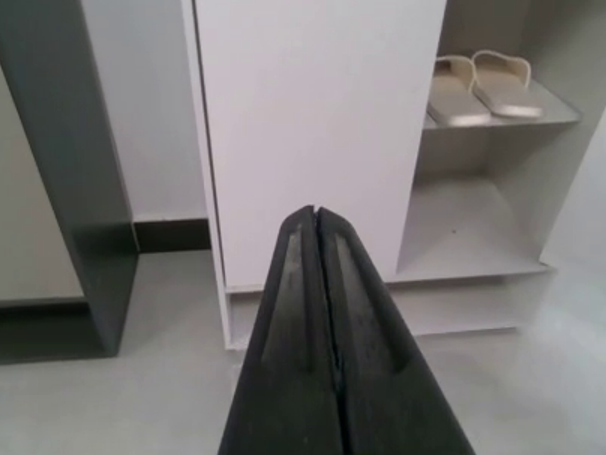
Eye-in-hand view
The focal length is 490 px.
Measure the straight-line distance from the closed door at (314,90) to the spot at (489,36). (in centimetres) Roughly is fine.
40 cm or so.
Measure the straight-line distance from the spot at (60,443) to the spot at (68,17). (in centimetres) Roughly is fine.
55 cm or so.
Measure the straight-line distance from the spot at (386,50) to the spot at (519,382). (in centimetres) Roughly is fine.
51 cm or so.
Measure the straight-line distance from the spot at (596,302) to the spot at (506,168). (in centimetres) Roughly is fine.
27 cm or so.
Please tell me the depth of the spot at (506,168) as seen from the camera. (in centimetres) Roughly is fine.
Approximately 80 cm.
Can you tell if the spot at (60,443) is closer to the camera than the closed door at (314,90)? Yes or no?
No.
